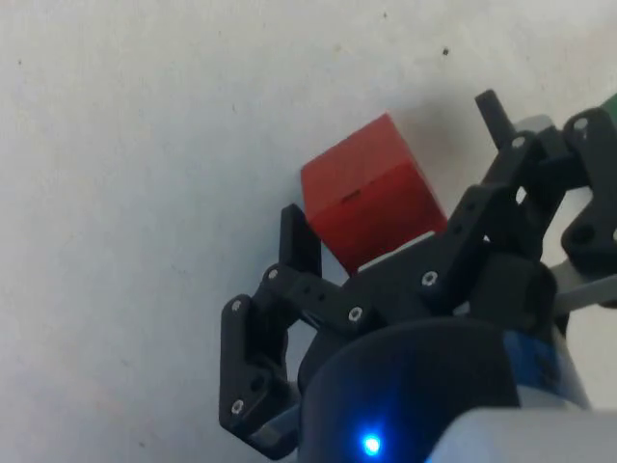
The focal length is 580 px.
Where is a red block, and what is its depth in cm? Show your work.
Position in the image: (369, 200)
Edges: (312, 226), (419, 168)
Size in pixels = √((419 - 312)² + (226 - 168)²) = 122 px
Actual size ≈ 4.8 cm
Depth = focal length × actual size / size in pixels = 580 × 4.8 / 122 = 22.8 cm
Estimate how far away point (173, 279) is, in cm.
30.8
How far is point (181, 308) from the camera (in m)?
0.319
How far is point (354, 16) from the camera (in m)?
0.242
